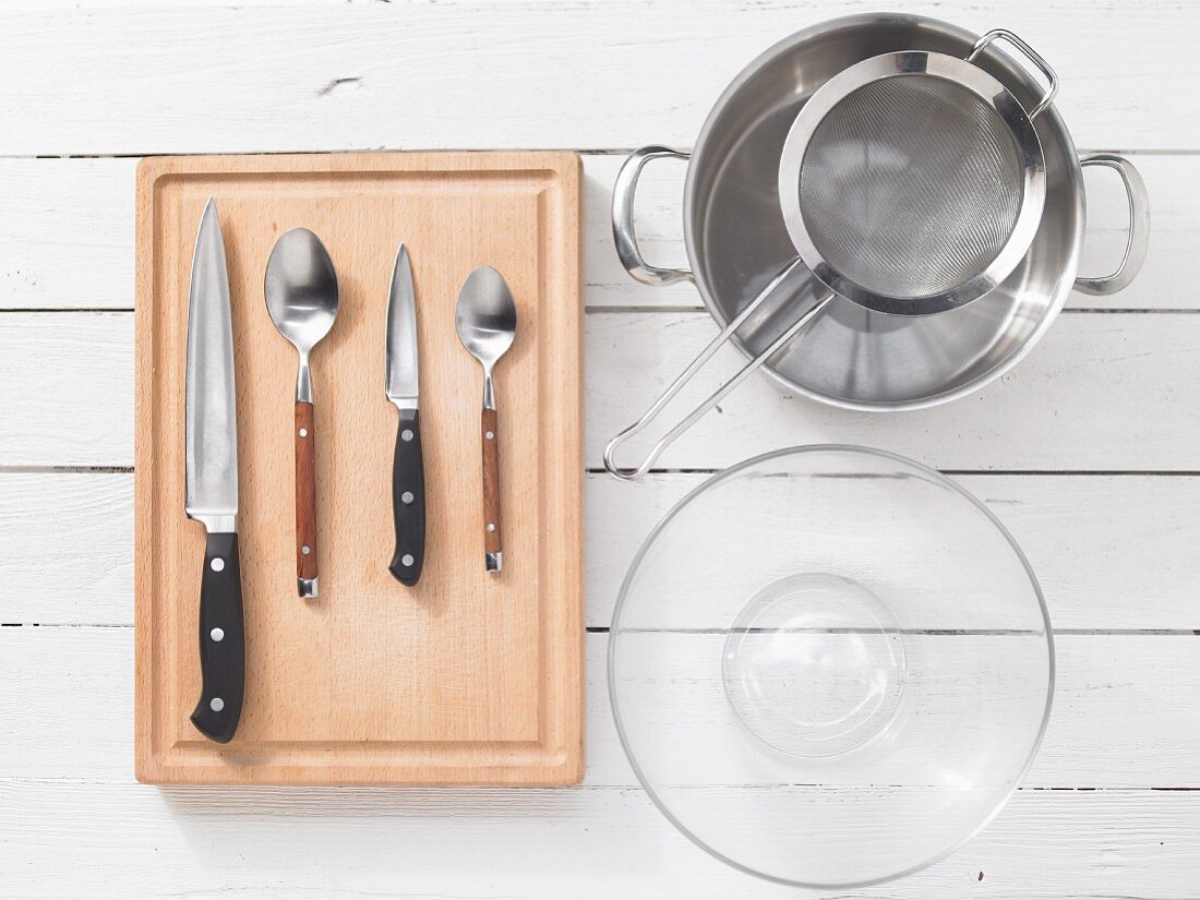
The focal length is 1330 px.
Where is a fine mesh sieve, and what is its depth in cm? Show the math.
Position in the image: (891, 200)
Edges: (608, 447), (1046, 67)
Span in the image = sqrt((1046 - 608)**2 + (447 - 67)**2) = 580 px
Actual span ~ 33.1 cm
Depth = focal length * actual span / span in the image = 1330 * 33.1 / 580 = 75.9 cm
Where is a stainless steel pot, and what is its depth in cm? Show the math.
Position in the image: (848, 327)
Edges: (621, 172), (1120, 288)
Span in the image = sqrt((1120 - 621)**2 + (288 - 172)**2) = 512 px
Actual span ~ 30.0 cm
Depth = focal length * actual span / span in the image = 1330 * 30.0 / 512 = 77.9 cm
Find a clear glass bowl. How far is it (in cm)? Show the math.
Position in the image: (831, 664)
Edges: (609, 650), (1052, 680)
Span in the image = sqrt((1052 - 609)**2 + (680 - 650)**2) = 444 px
Actual span ~ 26.3 cm
Depth = focal length * actual span / span in the image = 1330 * 26.3 / 444 = 78.8 cm
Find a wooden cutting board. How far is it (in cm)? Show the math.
Position in the image: (364, 623)
Edges: (370, 157), (374, 781)
Span in the image = sqrt((374 - 370)**2 + (781 - 157)**2) = 624 px
Actual span ~ 37.8 cm
Depth = focal length * actual span / span in the image = 1330 * 37.8 / 624 = 80.6 cm
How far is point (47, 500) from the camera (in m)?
0.83
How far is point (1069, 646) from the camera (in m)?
0.82
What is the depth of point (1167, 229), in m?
0.82
